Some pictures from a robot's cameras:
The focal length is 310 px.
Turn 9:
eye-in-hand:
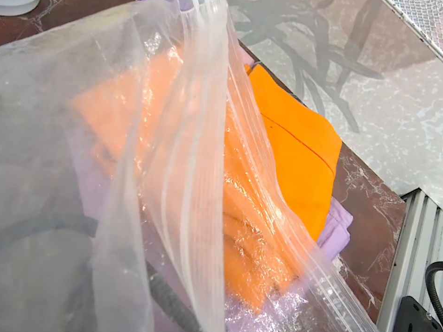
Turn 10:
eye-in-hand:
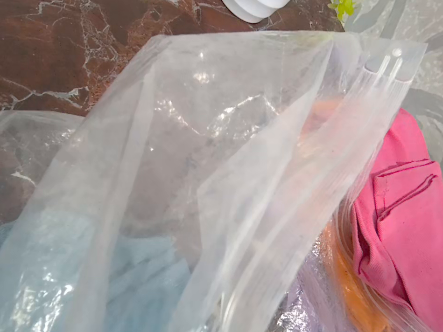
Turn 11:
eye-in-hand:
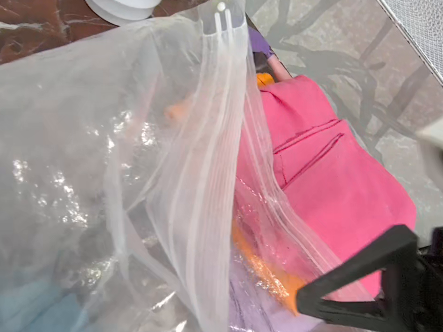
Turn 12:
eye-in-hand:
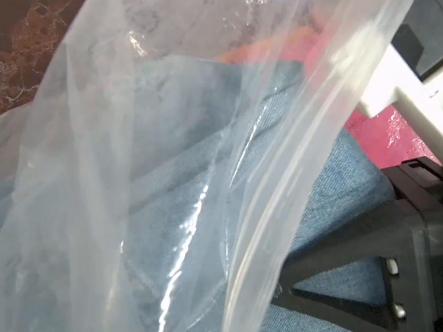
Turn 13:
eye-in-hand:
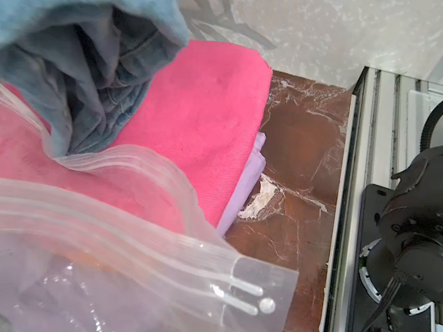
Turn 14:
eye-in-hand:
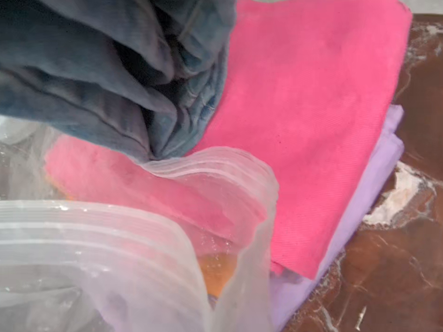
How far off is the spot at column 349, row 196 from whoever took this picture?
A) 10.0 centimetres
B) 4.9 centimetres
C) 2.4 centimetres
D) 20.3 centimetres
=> D) 20.3 centimetres
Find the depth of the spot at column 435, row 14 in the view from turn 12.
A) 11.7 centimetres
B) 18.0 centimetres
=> A) 11.7 centimetres
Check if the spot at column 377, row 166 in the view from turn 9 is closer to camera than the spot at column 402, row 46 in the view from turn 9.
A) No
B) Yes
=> A) No
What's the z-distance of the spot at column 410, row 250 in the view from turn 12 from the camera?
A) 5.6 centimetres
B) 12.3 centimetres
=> B) 12.3 centimetres
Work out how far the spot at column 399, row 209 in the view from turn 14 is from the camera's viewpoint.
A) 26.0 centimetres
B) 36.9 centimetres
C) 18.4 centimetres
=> A) 26.0 centimetres
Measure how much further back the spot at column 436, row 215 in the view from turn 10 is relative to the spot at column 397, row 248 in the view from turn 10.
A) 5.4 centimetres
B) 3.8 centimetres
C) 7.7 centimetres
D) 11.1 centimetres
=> A) 5.4 centimetres
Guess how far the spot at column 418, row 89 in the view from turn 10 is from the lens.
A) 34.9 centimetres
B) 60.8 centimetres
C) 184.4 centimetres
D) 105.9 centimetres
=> B) 60.8 centimetres
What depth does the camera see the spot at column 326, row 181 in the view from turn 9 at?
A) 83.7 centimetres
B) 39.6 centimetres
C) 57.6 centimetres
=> B) 39.6 centimetres
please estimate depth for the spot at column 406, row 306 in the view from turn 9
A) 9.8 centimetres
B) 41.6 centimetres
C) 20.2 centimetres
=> B) 41.6 centimetres
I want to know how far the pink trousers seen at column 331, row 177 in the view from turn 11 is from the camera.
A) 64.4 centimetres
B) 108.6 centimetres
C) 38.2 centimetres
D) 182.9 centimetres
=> C) 38.2 centimetres
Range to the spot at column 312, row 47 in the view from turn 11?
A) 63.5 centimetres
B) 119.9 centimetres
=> A) 63.5 centimetres
